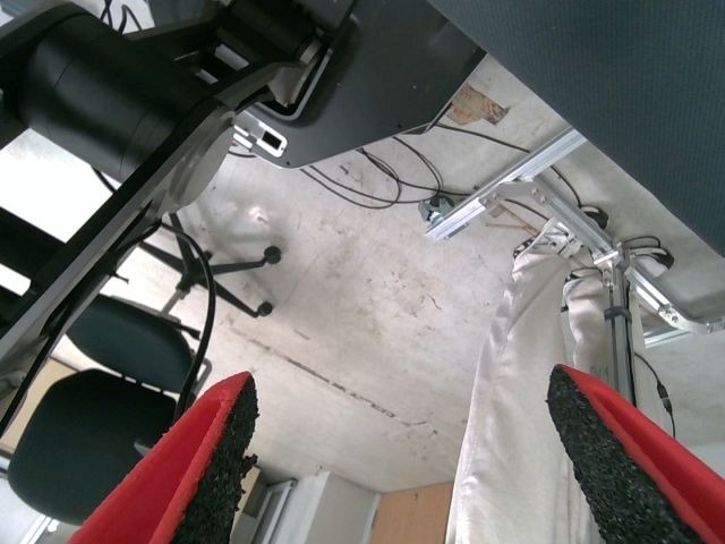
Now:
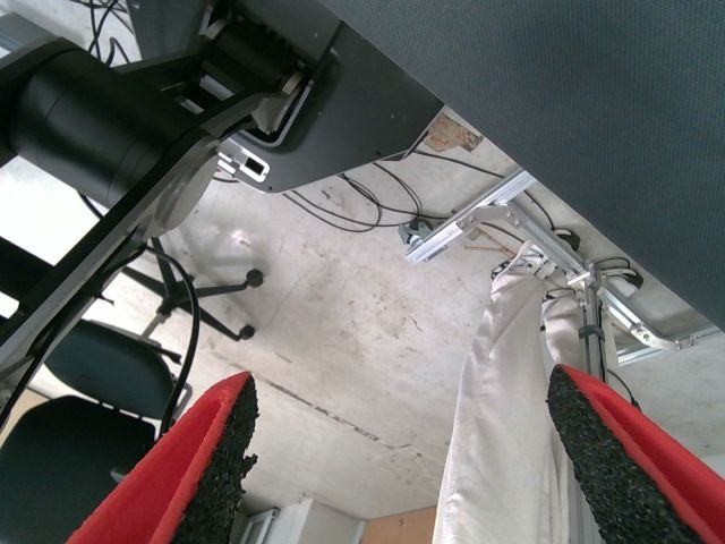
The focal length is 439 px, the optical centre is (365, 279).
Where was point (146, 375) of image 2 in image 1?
[166, 351]
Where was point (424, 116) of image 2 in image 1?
[448, 86]
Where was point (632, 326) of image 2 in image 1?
[660, 308]
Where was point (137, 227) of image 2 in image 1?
[151, 202]
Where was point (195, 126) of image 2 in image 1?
[209, 97]
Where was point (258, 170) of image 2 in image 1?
[276, 144]
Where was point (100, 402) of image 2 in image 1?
[123, 376]
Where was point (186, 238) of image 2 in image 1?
[204, 214]
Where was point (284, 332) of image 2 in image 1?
[302, 309]
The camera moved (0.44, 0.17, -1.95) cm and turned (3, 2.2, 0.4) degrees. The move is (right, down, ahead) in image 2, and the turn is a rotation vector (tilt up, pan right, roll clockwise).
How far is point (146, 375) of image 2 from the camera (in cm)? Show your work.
Same point in image 1: (166, 351)
Lens distortion: small
With the camera's turn undone = (166, 351) rotated by (-3, -2.2, -0.4) degrees = (144, 378)
Disparity in y = 378 - 375 = 3 px, too small to triangulate
Depth ≈ 138.9 cm
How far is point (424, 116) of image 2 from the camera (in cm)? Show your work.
Same point in image 1: (448, 86)
Lens distortion: small
With the camera's turn undone = (448, 86) rotated by (-3, -2.2, -0.4) degrees = (428, 113)
Disparity in x = 428 - 424 = 4 px, too small to triangulate
Depth ≈ 81.5 cm
